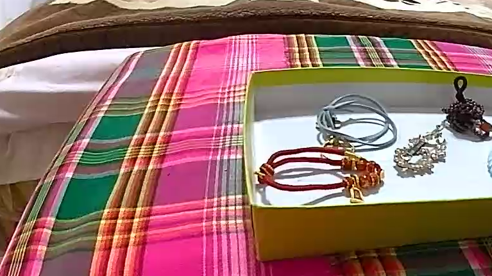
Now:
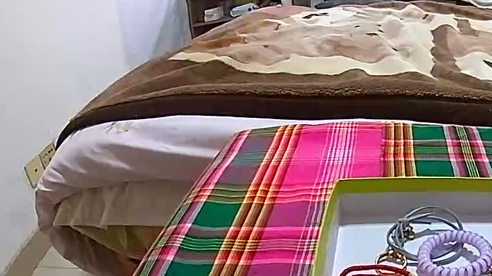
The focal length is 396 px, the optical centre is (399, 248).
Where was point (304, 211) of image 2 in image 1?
[213, 112]
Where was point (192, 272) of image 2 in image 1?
[96, 186]
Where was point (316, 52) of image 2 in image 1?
out of view
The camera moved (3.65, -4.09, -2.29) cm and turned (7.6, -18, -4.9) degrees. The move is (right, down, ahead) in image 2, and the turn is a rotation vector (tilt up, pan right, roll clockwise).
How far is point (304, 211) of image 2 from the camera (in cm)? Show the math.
Match in image 1: (213, 112)
Lens distortion: too large to triangulate
Estimated depth ≈ 31.9 cm
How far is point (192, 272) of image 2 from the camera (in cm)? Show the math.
Match in image 1: (96, 186)
Lens distortion: too large to triangulate
Estimated depth ≈ 26.2 cm
